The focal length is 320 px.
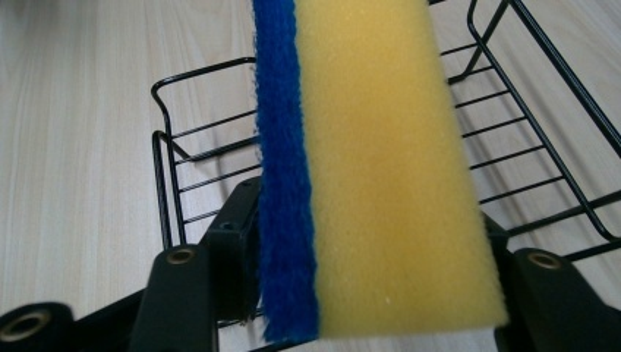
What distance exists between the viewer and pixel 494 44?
8.68 inches

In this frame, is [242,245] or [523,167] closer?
[242,245]

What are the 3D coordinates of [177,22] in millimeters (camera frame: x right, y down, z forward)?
(-111, -131, 268)

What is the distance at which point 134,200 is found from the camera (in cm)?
21.4

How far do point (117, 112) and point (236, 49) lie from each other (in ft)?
0.338

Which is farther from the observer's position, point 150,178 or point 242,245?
point 150,178

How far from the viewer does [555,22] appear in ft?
0.723

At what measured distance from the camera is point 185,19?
0.880 feet

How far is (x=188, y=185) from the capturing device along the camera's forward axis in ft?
0.696

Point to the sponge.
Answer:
(366, 169)

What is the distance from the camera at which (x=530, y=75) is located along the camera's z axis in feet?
0.684

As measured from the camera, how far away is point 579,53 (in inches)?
8.26

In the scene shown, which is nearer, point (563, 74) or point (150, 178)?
point (563, 74)

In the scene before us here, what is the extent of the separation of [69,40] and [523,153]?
36.7cm

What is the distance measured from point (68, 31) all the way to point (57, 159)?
13.0 centimetres

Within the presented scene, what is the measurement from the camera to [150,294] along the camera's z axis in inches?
2.29

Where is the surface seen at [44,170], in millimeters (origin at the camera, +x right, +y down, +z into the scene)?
(-194, -4, 231)
